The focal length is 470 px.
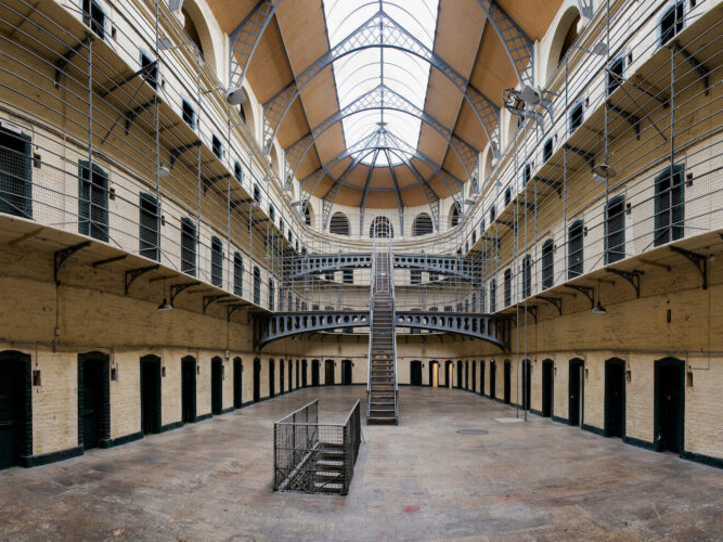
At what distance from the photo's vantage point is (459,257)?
82.9 ft

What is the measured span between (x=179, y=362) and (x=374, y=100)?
19.8m

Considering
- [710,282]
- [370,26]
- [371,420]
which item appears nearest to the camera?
[710,282]

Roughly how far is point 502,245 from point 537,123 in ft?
22.8

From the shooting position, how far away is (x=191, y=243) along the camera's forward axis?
537 inches

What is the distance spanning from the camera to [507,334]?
748 inches

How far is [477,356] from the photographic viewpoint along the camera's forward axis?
81.3ft

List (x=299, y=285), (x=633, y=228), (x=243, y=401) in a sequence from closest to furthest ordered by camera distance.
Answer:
(x=633, y=228), (x=243, y=401), (x=299, y=285)

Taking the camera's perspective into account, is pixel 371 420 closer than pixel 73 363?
No

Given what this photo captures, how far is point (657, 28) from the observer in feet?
31.5

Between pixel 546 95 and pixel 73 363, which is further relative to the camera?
pixel 546 95

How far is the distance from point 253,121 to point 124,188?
11.3 m

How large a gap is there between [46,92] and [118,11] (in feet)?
10.3

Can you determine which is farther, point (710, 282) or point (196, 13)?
point (196, 13)

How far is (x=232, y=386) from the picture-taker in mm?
16726

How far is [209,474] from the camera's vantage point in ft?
26.3

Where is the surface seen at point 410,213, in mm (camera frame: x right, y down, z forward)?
(3663, -4342, 34909)

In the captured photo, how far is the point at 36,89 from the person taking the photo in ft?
26.2

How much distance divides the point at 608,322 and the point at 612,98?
5310mm

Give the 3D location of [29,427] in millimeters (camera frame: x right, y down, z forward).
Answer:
(-5585, 2639, 7898)

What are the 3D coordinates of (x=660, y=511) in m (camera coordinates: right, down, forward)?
(4.01, 3.22, 6.22)

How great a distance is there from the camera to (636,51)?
1032 centimetres

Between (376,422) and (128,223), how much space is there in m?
8.34
